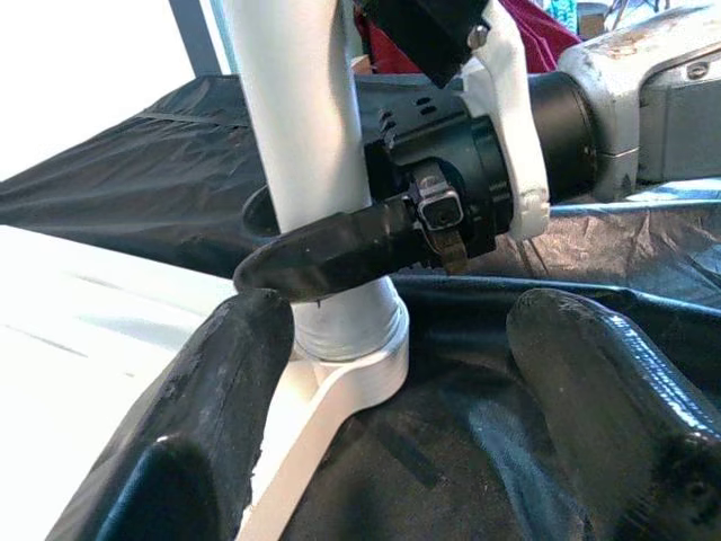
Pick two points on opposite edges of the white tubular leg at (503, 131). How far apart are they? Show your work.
Physical span: about 6.3 cm
Opposite edges: (487, 36), (523, 239)
Apparent span = sqrt((523 - 487)^2 + (239 - 36)^2) = 206 px
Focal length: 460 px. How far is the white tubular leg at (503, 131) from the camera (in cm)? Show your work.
Depth = focal length * physical span / apparent span = 460 * 6.3 / 206 = 14.1 cm
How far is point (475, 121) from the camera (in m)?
0.138
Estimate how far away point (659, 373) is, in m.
0.064
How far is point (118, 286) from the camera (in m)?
0.280
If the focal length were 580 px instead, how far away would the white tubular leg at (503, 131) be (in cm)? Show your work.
Depth = focal length * physical span / apparent span = 580 * 6.3 / 206 = 17.7 cm
